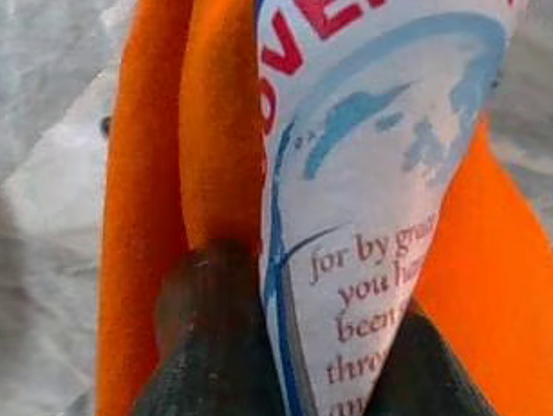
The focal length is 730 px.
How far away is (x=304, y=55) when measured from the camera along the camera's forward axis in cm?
6.2

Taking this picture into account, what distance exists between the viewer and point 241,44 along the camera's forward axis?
3.02 inches

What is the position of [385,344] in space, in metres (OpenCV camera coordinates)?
(0.009, 0.012, 0.063)

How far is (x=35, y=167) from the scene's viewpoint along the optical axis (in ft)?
3.510

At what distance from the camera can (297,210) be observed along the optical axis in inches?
2.41

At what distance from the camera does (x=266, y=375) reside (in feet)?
0.203

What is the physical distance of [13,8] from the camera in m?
1.221

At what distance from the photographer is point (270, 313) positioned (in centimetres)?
6.4

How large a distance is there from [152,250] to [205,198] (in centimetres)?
1.5

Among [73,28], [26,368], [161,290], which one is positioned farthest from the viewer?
[73,28]

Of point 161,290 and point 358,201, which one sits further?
point 161,290

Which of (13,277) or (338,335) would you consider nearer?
(338,335)

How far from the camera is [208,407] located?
58 mm

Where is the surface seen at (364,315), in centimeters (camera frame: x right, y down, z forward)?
(0.7, 0.9, 6.2)

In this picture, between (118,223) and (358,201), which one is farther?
(118,223)

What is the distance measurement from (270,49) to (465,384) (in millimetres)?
33

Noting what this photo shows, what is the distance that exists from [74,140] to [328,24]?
3.618 ft

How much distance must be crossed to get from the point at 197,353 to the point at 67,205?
103.1cm

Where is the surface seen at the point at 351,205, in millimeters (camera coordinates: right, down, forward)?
(6, 0, 61)

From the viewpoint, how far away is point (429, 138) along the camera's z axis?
0.063m

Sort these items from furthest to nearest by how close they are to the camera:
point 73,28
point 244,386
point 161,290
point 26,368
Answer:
1. point 73,28
2. point 26,368
3. point 161,290
4. point 244,386
